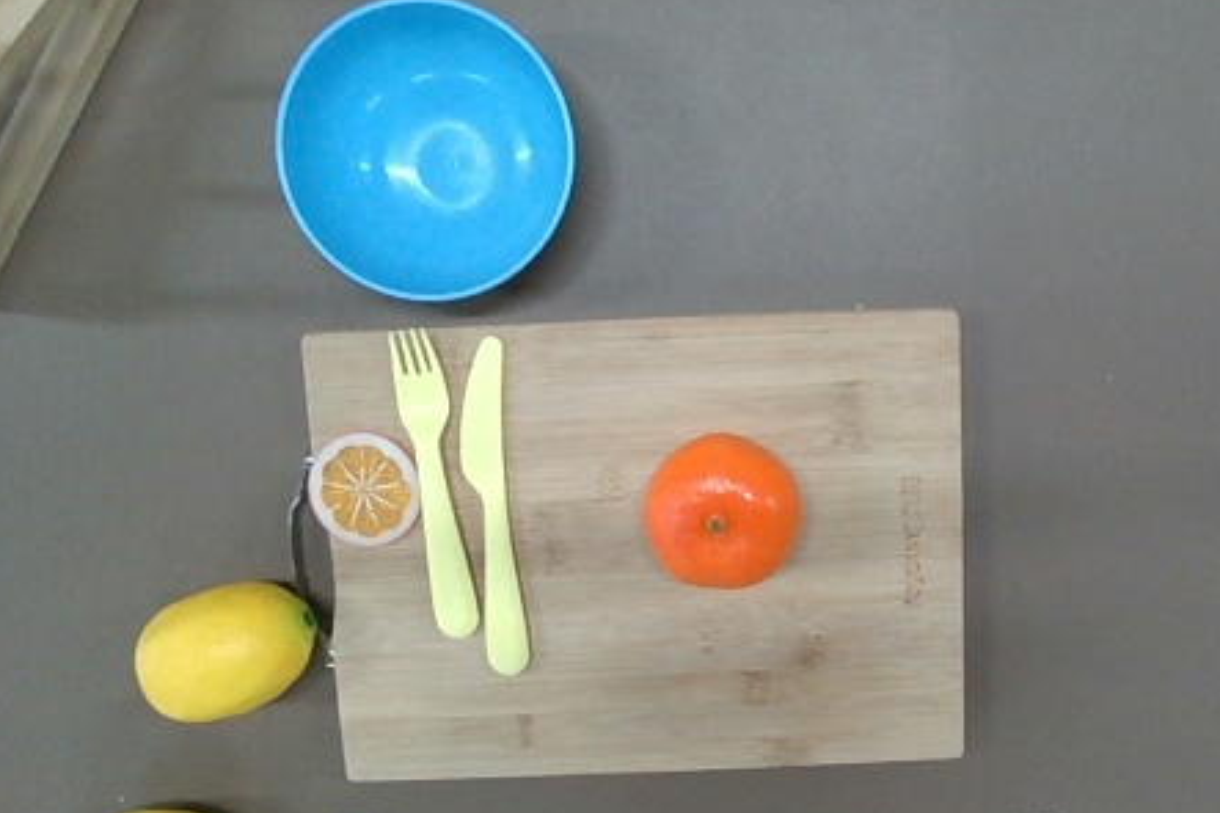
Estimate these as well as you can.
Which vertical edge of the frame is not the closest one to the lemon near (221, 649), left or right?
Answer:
right
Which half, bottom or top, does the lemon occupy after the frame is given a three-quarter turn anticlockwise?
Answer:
top
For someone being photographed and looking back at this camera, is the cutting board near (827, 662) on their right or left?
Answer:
left
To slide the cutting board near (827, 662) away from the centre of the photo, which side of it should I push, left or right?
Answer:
left
